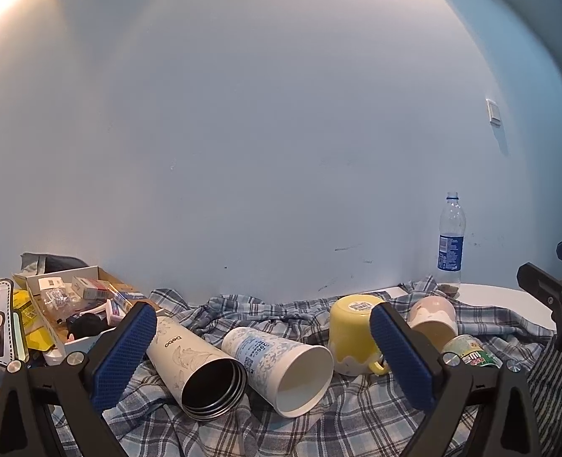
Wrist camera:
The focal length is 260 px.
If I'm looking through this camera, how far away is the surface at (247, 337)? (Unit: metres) 0.298
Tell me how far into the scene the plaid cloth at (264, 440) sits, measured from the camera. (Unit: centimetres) 19.6
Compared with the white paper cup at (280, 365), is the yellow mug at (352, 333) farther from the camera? Yes
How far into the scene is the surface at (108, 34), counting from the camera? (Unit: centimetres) 39.1
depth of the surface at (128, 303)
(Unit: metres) 0.330
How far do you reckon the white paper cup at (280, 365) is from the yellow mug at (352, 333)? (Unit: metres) 0.109
